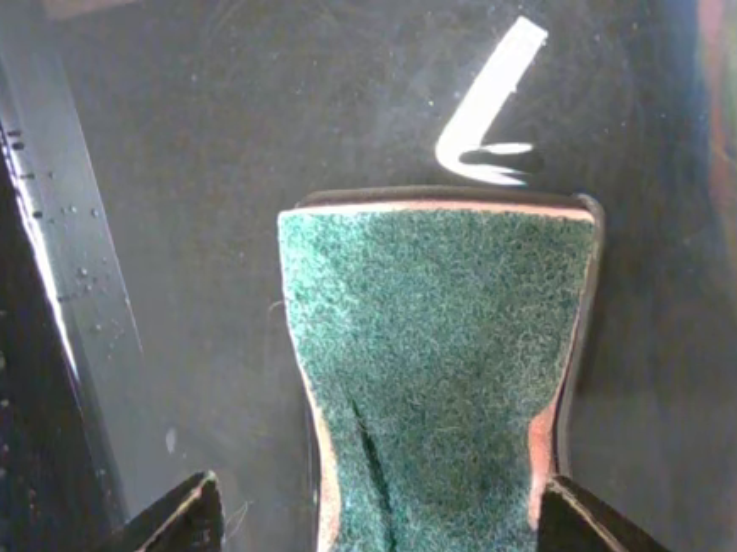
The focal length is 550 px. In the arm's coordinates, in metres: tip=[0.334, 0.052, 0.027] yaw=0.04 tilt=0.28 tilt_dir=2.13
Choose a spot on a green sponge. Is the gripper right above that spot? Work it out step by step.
Green sponge: pixel (434, 373)
Spot straight below the gripper: (382, 483)
Gap right in the image ≈ 0.009 m
Gap up in the image ≈ 0.022 m
Image right, in the arm's axes = (cos(yaw), sin(yaw)) = (cos(0.04), sin(0.04)) = (0.999, 0.040)
Image up, in the arm's axes = (-sin(yaw), cos(yaw)) = (-0.040, 0.999)
Move = gap right * image right + gap up * image up = 0.009 * (0.999, 0.040) + 0.022 * (-0.040, 0.999) = (0.008, 0.022) m
New position = tip + move = (0.334, 0.052) + (0.008, 0.022) = (0.342, 0.074) m
Distance to move = sqrt(0.008^2 + 0.022^2) = 0.023 m
Lined up (within 0.02 m)? 0.023 >= 0.02, so no
